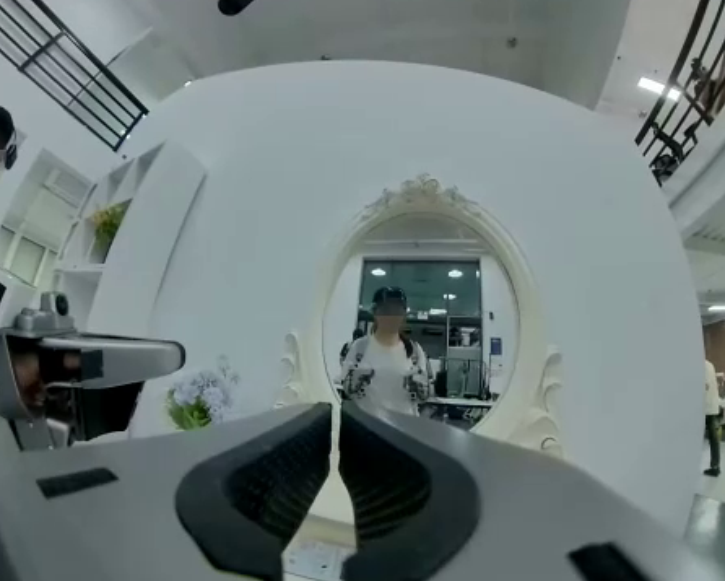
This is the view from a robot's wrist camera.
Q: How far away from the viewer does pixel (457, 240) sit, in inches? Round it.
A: 24 in or so.
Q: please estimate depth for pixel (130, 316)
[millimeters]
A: 678 mm, roughly.
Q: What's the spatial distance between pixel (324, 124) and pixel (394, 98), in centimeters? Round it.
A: 30 cm or so.
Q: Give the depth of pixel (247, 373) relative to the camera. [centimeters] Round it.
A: It's 60 cm away.
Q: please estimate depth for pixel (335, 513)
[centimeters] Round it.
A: About 34 cm from the camera.
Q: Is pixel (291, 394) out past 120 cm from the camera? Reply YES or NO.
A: NO
